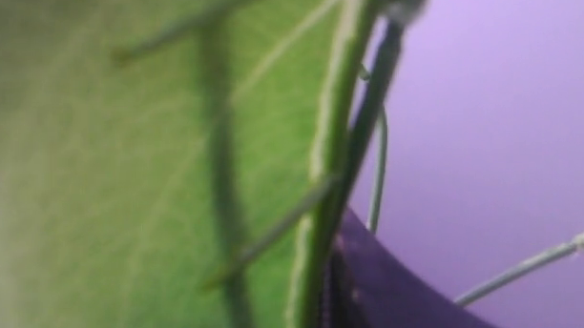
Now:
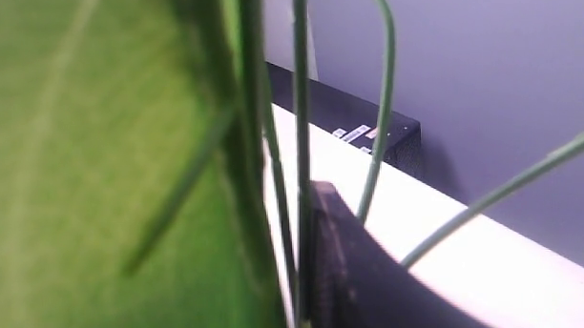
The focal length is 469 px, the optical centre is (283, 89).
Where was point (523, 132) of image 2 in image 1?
hidden
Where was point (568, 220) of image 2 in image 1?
out of view
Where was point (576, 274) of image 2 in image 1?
out of view
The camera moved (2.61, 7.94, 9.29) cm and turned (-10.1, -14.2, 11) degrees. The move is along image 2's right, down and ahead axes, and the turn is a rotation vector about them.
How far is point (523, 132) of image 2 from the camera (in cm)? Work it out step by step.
Match in image 1: hidden, so can't triangulate
Estimated depth ~ 65.5 cm
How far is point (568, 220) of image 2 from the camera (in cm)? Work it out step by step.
Match in image 1: out of view, so can't triangulate
Estimated depth ~ 66.1 cm
